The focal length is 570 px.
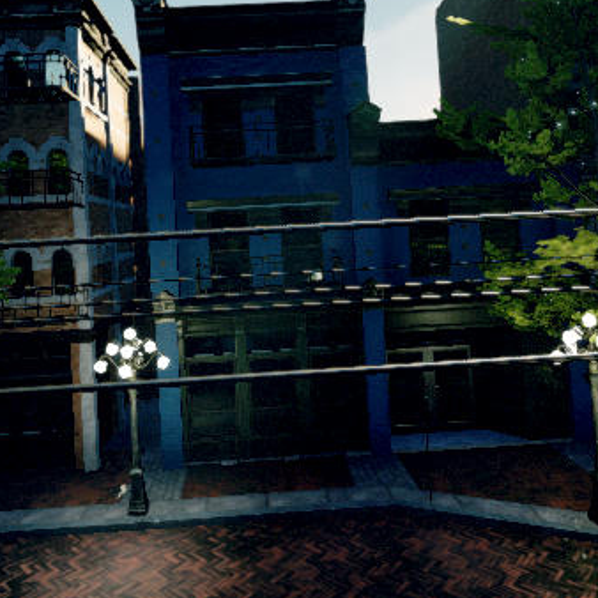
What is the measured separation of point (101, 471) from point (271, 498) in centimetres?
451

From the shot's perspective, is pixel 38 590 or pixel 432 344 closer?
pixel 38 590

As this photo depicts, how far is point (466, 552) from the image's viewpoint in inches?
420

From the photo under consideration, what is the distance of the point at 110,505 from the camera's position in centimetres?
1242

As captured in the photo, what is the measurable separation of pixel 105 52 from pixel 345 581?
14.5 m

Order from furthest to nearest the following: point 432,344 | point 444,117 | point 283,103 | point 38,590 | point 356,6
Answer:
point 432,344
point 283,103
point 356,6
point 444,117
point 38,590

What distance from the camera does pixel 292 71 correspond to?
13.5 metres

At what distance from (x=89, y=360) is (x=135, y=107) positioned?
10.2 meters

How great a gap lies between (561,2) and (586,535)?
9.96 meters

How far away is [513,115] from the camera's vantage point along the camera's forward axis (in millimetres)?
10189

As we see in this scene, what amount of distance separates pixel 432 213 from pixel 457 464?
591 centimetres

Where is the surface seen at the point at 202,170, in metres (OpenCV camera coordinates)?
(-2.41, -3.23, 13.62)

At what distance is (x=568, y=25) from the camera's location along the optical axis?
37.8 ft

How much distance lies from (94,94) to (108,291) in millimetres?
5583

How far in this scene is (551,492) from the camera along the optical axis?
40.9 feet

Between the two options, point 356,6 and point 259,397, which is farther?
point 259,397

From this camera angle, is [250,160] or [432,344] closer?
[250,160]

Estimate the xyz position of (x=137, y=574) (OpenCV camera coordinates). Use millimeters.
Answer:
(-2779, 4552, 10257)

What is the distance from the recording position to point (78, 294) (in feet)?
44.9

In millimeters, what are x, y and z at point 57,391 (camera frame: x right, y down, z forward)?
(-901, 331, 2125)

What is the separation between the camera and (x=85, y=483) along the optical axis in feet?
44.4

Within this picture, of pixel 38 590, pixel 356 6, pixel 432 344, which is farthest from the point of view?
pixel 432 344

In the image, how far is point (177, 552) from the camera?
1087 cm
